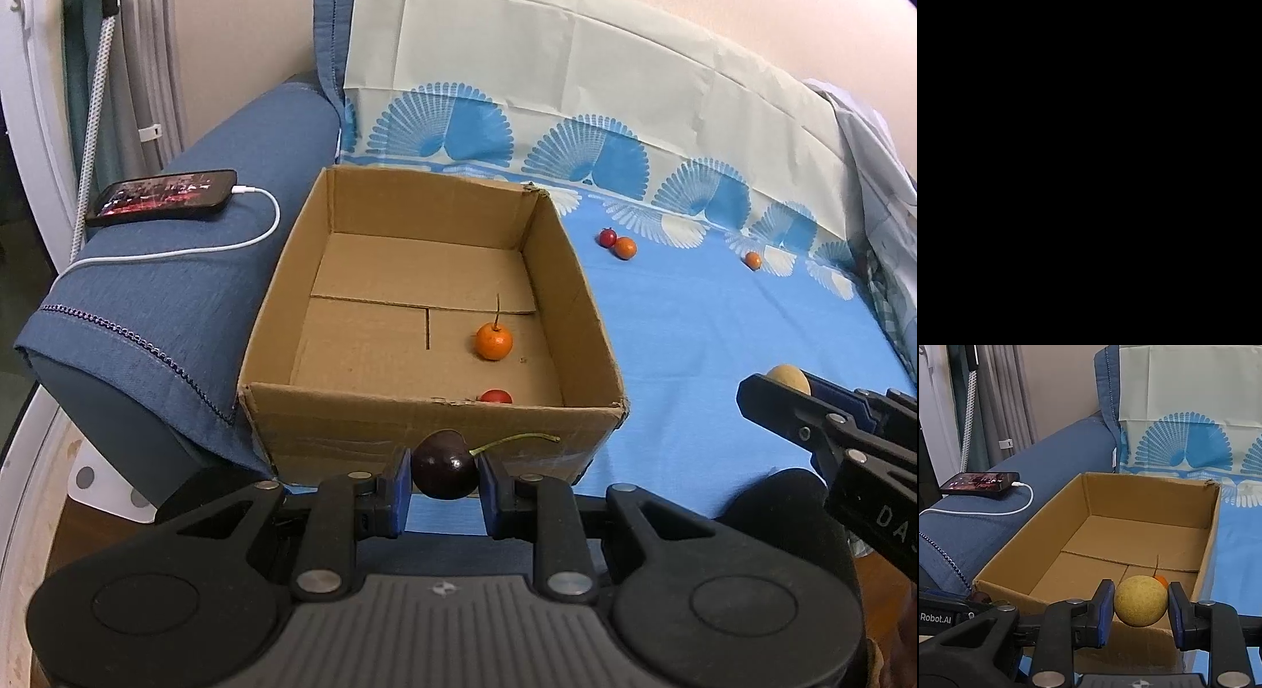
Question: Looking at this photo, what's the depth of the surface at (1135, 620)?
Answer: 12.2 centimetres

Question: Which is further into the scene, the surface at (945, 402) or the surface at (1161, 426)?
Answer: the surface at (945, 402)

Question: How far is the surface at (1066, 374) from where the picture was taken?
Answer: 111.5 centimetres

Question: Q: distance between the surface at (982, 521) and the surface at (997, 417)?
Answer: 63.6 centimetres

